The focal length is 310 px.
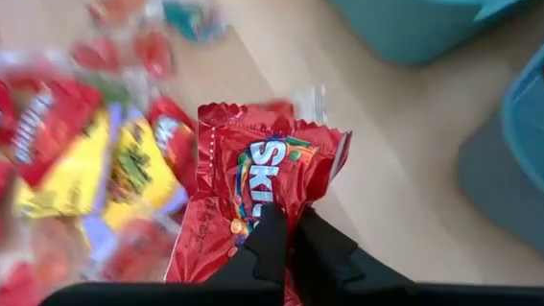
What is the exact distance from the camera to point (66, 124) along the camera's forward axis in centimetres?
21.7

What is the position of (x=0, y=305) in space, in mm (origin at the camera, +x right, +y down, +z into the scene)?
(-180, 101, 193)

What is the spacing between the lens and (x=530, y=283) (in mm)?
174

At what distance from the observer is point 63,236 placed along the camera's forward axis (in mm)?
203

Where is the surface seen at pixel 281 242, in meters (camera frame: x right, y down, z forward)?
(0.002, 0.022, 0.075)

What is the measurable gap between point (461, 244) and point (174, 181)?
0.582 ft

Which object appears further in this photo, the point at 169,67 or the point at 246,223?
the point at 169,67

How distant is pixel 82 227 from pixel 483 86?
0.924ft

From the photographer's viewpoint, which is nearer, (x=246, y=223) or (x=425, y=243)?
(x=246, y=223)

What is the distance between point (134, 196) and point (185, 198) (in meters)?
0.04

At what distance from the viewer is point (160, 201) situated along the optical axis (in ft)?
0.63

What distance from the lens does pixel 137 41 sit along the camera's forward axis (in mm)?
245

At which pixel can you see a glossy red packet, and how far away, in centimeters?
[259, 194], 10.3 centimeters

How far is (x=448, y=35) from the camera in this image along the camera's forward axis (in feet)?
0.56

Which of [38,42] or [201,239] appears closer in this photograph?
[201,239]

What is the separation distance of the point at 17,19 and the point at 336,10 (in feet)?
0.94

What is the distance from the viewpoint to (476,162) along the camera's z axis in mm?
184

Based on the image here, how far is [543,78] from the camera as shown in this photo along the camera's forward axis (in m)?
0.20
